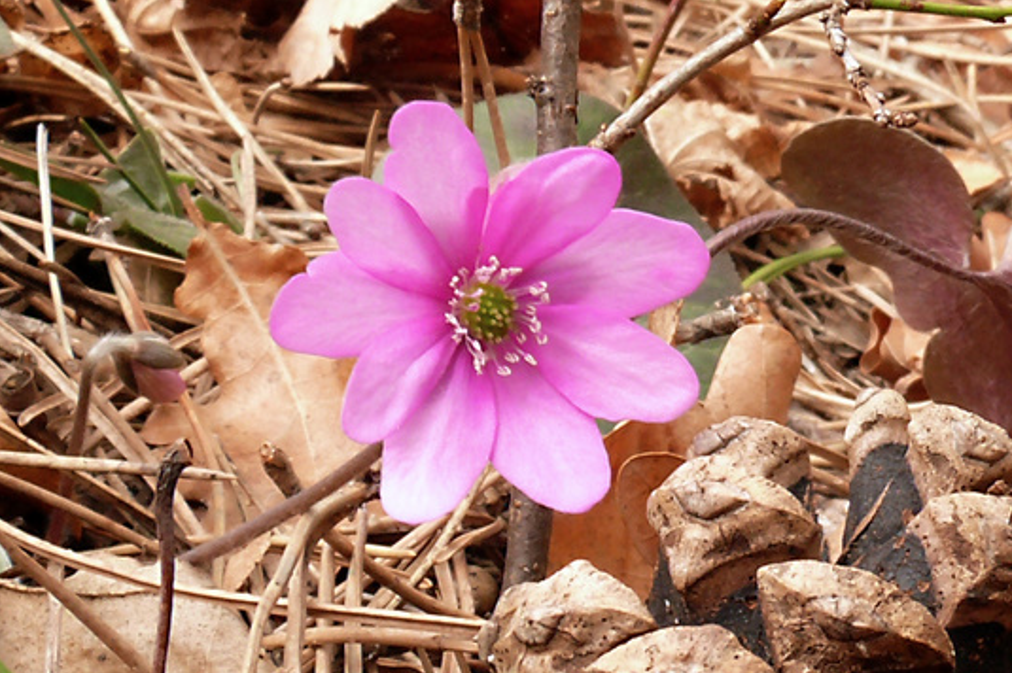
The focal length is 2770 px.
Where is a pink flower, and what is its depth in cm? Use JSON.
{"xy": [492, 316], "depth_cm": 18.7}
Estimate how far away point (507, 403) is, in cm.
18.8
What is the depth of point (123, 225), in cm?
26.2
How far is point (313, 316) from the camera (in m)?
0.18
